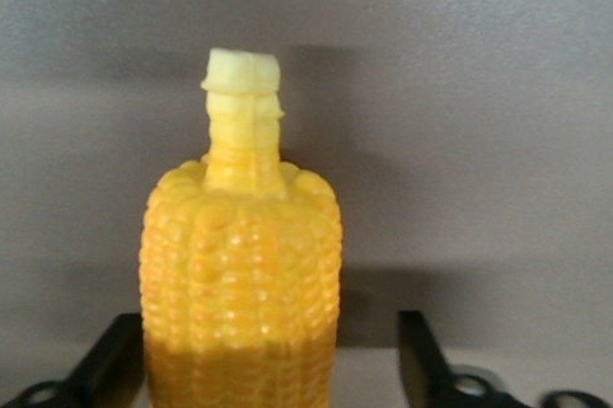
The fingertips will meet the corn after a gripper-frame move of 0.4 cm to the left, 4.1 cm up and 5.0 cm back.
